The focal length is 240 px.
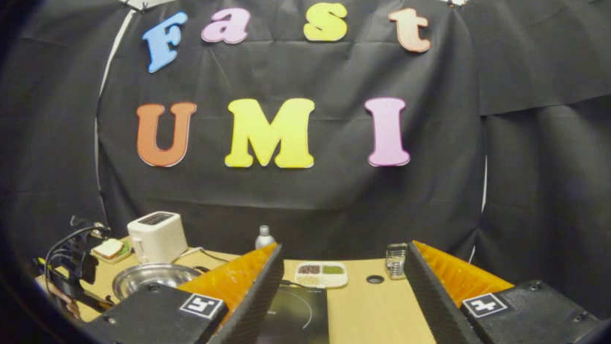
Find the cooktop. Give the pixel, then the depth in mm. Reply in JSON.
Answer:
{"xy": [291, 326], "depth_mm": 397}

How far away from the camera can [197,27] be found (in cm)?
91.1

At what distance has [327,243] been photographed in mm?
916

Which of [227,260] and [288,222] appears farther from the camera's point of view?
[288,222]

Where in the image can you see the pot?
(151, 279)

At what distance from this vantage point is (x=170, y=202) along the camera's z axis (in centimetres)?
93.5

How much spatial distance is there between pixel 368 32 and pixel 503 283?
44.54 inches

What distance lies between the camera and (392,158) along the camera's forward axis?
84.9cm

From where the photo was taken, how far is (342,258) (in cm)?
91.3

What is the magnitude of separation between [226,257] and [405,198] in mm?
741

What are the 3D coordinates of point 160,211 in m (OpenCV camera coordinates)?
(-0.678, 0.216, 0.936)

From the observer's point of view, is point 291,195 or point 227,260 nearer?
point 227,260

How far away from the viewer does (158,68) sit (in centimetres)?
91.4

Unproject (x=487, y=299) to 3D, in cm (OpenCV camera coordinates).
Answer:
(6.8, 6.1, 5.9)

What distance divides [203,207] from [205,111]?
1.495ft

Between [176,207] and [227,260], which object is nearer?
[227,260]

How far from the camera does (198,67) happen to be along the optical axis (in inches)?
35.98

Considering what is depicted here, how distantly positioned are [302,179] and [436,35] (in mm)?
978

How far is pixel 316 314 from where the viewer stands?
1.451ft
